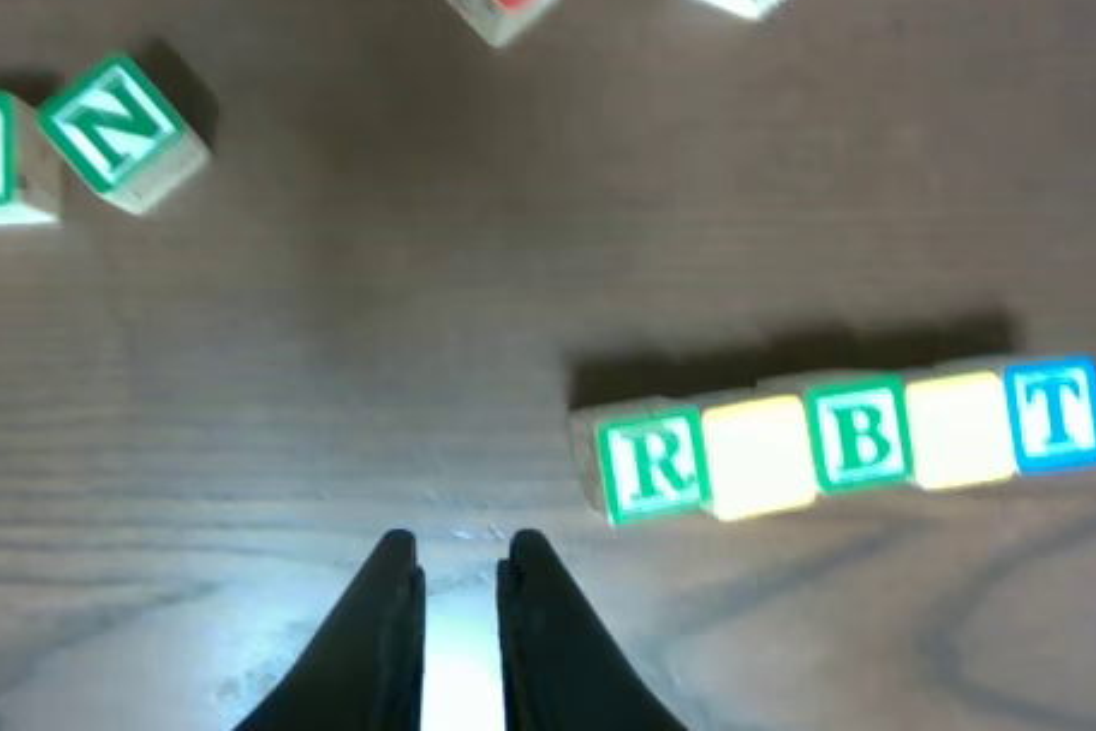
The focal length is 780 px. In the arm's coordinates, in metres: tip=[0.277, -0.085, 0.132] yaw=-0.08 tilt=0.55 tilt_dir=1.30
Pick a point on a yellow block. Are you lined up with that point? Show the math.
Yellow block: pixel (763, 477)
Spot straight below the gripper: (397, 449)
Offset right in the image ≈ 0.100 m
Offset up in the image ≈ -0.005 m
Image right, in the arm's axes = (cos(yaw), sin(yaw)) = (cos(-0.08), sin(-0.08)) = (0.997, -0.080)
Image up, in the arm's axes = (-sin(yaw), cos(yaw)) = (0.080, 0.997)
Move = offset right × image right + offset up × image up = 0.100 × (0.997, -0.080) + (-0.005) × (0.080, 0.997) = (0.099, -0.013) m
New position = tip + move = (0.277, -0.085) + (0.099, -0.013) = (0.376, -0.098) m
Distance to move = √(0.099² + (-0.013)²) = 0.100 m
Lined up (within 0.02 m)? 0.100 ≥ 0.02, so no
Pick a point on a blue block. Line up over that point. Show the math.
Blue block: pixel (1051, 385)
Spot straight below the gripper: (397, 449)
Offset right in the image ≈ 0.190 m
Offset up in the image ≈ 0.020 m
Image right, in the arm's axes = (cos(yaw), sin(yaw)) = (cos(-0.08), sin(-0.08)) = (0.997, -0.080)
Image up, in the arm's axes = (-sin(yaw), cos(yaw)) = (0.080, 0.997)
Move = offset right × image right + offset up × image up = 0.190 × (0.997, -0.080) + 0.020 × (0.080, 0.997) = (0.191, 0.005) m
New position = tip + move = (0.277, -0.085) + (0.191, 0.005) = (0.468, -0.080) m
Distance to move = √(0.191² + 0.005²) = 0.191 m
Lined up to begin with (within 0.02 m)? 0.191 ≥ 0.02, so no
